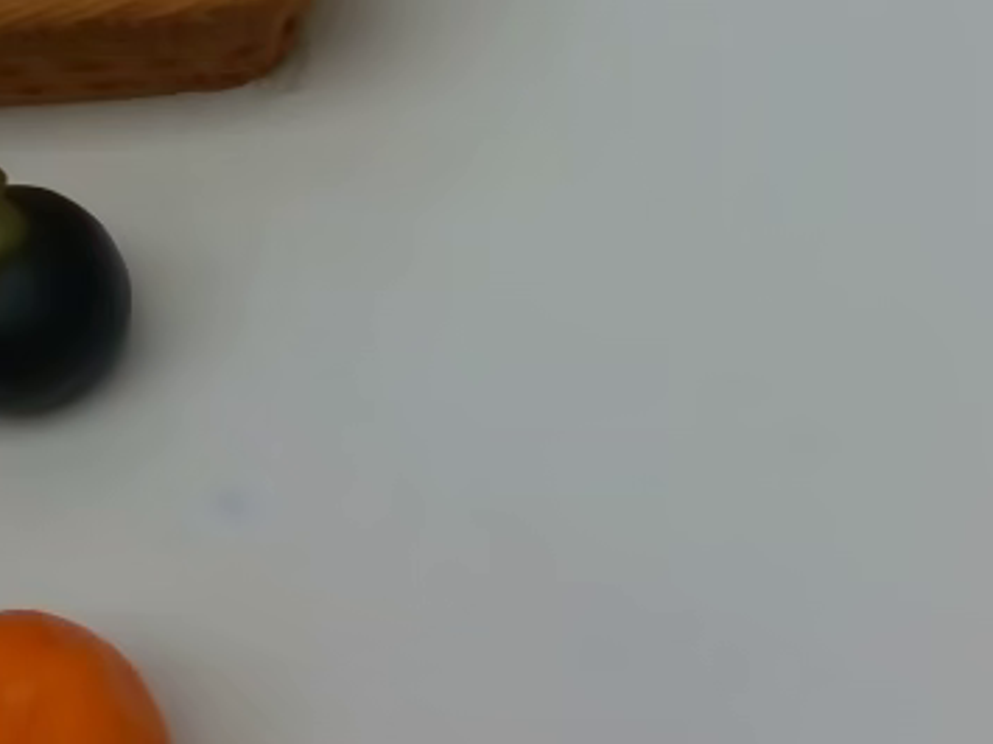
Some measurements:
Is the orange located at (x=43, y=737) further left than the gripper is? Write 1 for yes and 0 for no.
1

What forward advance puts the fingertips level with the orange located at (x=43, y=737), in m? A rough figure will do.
0.19 m.

